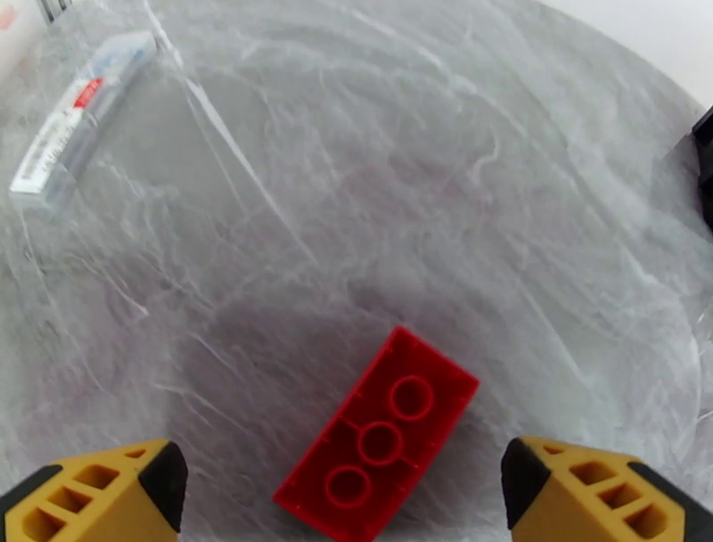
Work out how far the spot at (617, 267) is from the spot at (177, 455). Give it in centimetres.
Roughly 20.1 centimetres
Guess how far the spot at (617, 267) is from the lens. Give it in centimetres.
Roughly 15.0 centimetres
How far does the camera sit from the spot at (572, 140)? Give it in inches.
Roughly 6.9 inches
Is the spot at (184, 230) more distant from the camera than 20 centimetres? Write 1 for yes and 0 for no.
0
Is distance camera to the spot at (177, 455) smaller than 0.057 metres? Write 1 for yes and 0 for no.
0
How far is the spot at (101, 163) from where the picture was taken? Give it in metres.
Roughly 0.149 metres
